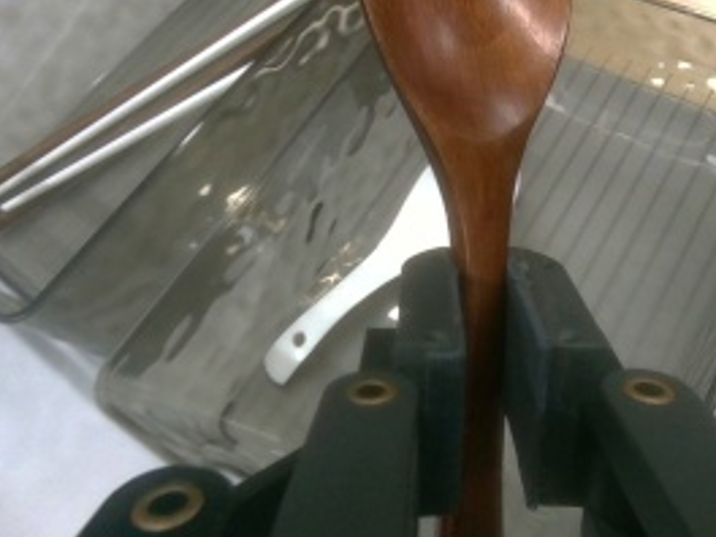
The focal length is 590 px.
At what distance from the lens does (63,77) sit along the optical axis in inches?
13.00

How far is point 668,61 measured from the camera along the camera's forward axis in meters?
0.258

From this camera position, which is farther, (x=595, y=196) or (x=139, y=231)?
(x=595, y=196)

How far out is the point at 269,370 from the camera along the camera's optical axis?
24.6 cm

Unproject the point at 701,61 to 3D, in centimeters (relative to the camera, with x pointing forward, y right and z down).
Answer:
(25.0, 15.6, -9.5)

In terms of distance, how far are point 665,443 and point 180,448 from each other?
0.735ft

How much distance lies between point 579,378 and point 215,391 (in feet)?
0.675

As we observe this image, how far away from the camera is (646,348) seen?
220 mm

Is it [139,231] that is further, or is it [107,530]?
[139,231]

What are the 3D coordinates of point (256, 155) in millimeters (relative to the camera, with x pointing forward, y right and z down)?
(241, -40, -45)

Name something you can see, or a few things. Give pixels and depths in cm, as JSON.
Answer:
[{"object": "brown wooden spoon", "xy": [467, 52], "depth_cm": 8.6}]

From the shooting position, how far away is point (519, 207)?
255 mm

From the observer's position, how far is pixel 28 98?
324 millimetres

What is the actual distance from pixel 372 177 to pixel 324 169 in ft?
0.074

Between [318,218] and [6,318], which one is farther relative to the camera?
[318,218]

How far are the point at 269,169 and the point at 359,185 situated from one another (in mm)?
42

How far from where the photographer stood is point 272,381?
249 mm

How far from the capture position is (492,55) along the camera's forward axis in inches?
3.39
